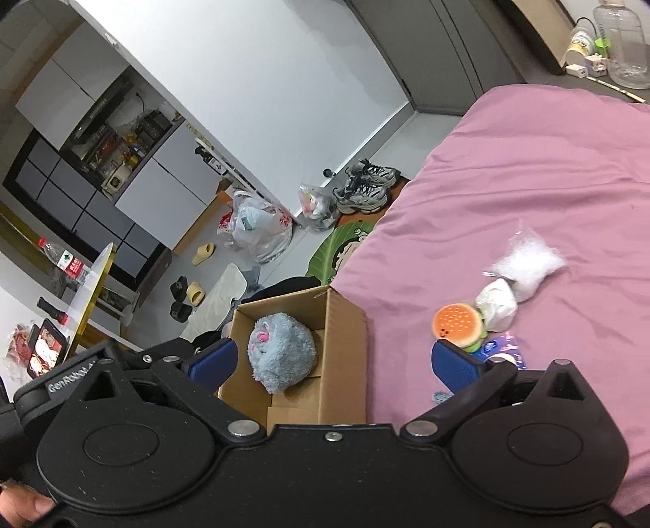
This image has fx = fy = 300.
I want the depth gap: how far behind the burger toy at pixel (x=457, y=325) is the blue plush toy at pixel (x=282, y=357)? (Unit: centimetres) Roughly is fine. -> 6 cm
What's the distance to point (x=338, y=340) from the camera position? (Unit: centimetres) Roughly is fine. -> 30 cm
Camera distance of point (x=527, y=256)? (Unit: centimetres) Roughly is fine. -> 26 cm
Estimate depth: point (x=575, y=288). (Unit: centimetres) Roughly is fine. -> 23 cm
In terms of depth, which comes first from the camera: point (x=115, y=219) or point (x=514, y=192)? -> point (x=514, y=192)
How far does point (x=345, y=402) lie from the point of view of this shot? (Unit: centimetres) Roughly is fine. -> 28 cm
